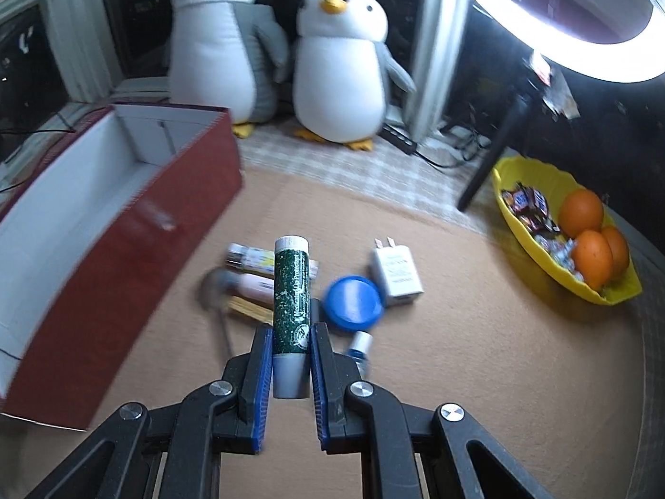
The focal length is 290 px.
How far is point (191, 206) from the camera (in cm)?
24.7
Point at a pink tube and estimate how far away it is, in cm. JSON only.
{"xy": [254, 284], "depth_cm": 23.9}
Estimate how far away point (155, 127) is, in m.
0.30
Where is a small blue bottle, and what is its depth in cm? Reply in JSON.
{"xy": [360, 347], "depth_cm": 21.3}
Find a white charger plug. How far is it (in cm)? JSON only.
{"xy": [396, 275], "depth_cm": 23.5}
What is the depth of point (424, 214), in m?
0.30
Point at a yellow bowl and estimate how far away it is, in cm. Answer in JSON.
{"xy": [523, 235], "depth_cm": 23.0}
